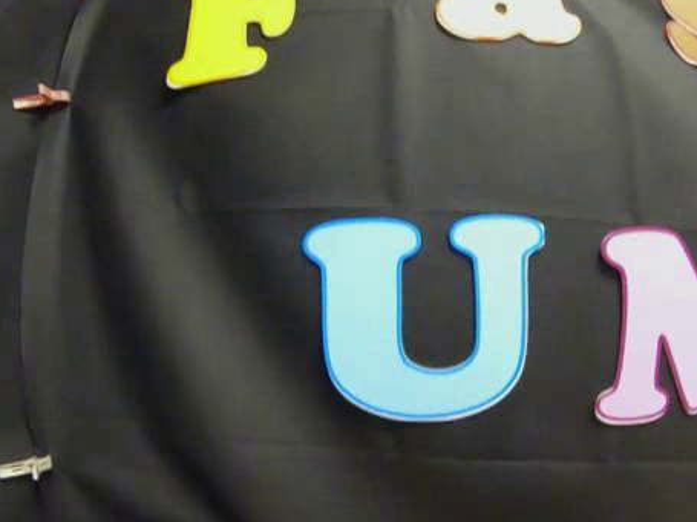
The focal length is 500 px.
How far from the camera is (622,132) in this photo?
2.049 ft

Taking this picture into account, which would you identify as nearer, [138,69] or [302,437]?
[302,437]

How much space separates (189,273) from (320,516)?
1.535 feet

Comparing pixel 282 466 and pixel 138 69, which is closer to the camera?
pixel 282 466

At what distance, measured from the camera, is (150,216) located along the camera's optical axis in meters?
0.737

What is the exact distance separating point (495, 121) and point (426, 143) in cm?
11.0

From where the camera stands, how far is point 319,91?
0.724 metres

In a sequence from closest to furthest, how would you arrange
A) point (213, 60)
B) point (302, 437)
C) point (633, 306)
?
point (633, 306) → point (302, 437) → point (213, 60)

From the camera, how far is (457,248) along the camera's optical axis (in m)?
0.661

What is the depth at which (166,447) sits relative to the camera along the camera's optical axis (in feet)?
2.266

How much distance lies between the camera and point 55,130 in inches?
30.69

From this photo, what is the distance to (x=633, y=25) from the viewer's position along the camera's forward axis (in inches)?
24.71

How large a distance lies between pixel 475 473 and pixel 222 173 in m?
0.628

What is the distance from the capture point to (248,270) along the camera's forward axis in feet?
2.330

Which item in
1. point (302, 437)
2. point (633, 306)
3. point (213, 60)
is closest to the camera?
point (633, 306)

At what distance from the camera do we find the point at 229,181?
2.382 ft

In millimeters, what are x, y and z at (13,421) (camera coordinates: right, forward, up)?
(-569, 644, -290)

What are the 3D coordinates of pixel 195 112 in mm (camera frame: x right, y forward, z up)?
(-248, 752, 285)

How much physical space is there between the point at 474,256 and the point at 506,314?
100 millimetres

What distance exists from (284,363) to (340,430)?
13.8 centimetres

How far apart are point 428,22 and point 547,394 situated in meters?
0.670

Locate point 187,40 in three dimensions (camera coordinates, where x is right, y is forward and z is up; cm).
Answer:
(-27.9, 76.8, 45.9)
